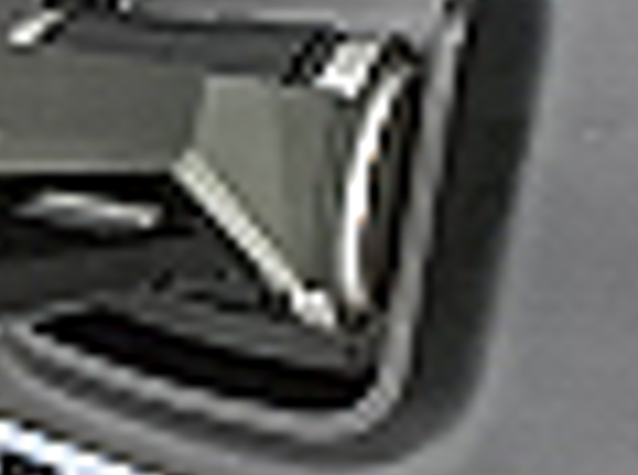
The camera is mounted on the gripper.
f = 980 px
What's the distance from my viewpoint to the surface at [254, 113]? Roughly is fine.
Answer: Roughly 319 millimeters.
What's the distance from my viewpoint to the surface at [546, 329]? Roughly is fine.
Answer: Roughly 414 millimeters.
What's the distance from my viewpoint to the surface at [308, 113]? Roughly is fine.
Answer: Roughly 343 millimeters.
What's the distance from my viewpoint to the surface at [124, 145]? Roughly is fine.
Answer: Roughly 260 millimeters.
What's the distance from my viewpoint to the surface at [459, 5]? Roughly is fine.
Answer: Roughly 397 millimeters.
What's the distance from my viewpoint to the surface at [210, 426]? Roughly is fine.
Answer: Roughly 466 millimeters.
What's the camera depth reading for the surface at [502, 394]? Roughly is fine.
Answer: Roughly 418 millimeters from the viewpoint.
